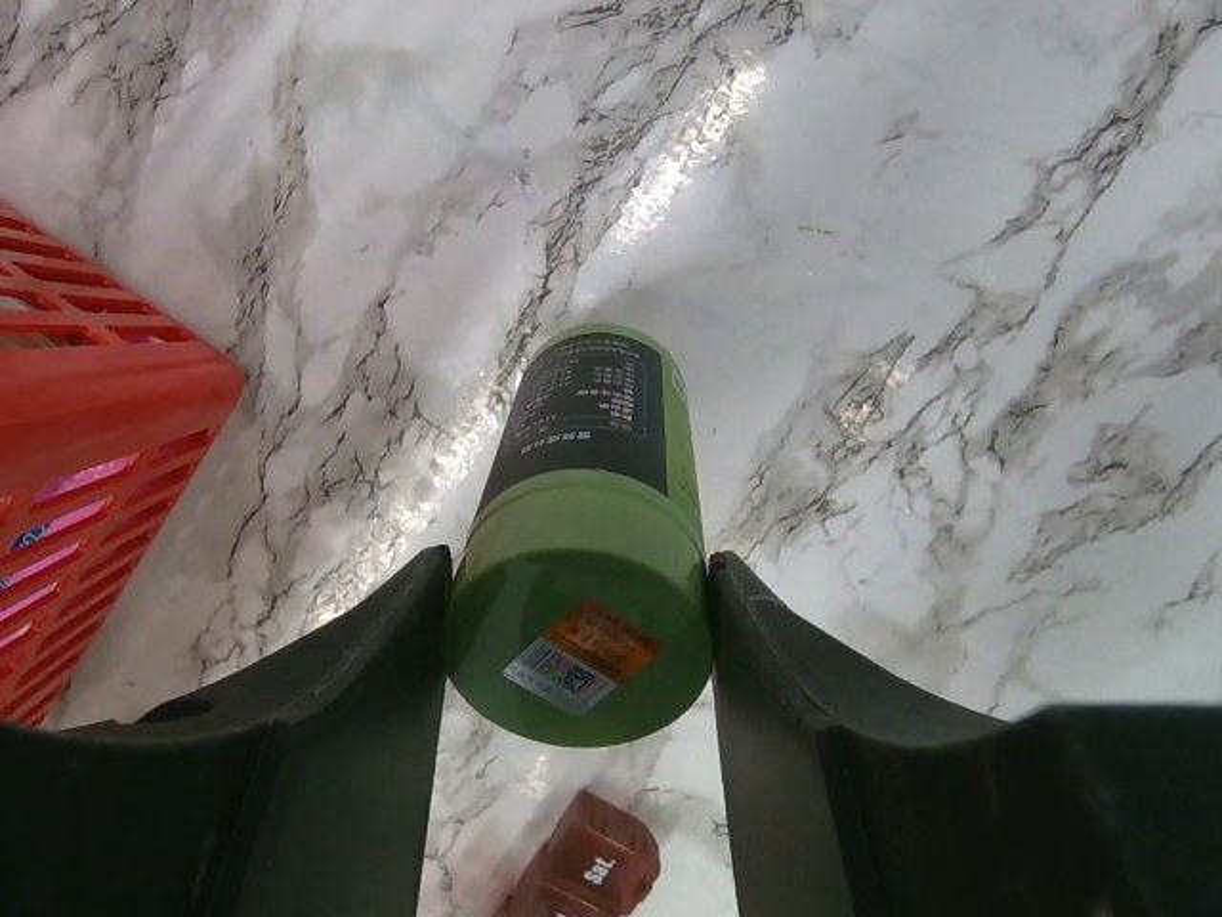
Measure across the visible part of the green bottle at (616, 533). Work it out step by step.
Actual size ≈ 4.4 cm
Endpoints: (466, 546), (700, 526)
Apparent size = √((700 - 466)² + (546 - 526)²) = 235 px
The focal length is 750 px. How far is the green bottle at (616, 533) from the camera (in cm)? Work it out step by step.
Distance = focal length · actual size / apparent size = 750 · 4.4 / 235 = 14.0 cm
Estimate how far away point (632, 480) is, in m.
0.139
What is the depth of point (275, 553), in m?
0.280
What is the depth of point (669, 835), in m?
0.303
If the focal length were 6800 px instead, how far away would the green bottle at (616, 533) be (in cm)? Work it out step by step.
Distance = focal length · actual size / apparent size = 6800 · 4.4 / 235 = 127.3 cm
